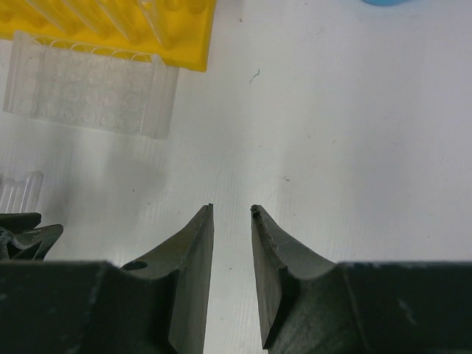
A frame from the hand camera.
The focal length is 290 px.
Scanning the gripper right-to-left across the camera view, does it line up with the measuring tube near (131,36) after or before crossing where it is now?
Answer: after
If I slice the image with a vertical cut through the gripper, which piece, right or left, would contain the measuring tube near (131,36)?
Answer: left
